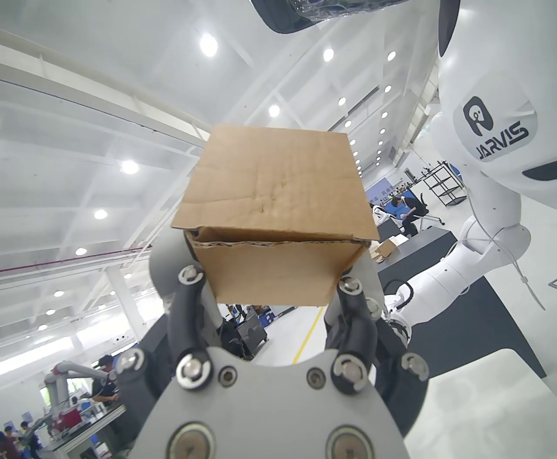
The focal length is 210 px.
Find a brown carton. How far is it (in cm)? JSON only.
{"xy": [273, 212], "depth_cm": 8.4}
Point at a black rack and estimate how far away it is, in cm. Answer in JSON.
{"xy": [447, 182], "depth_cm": 542.9}
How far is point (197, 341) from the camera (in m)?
0.07
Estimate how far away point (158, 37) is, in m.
4.04
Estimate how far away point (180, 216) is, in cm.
8.2
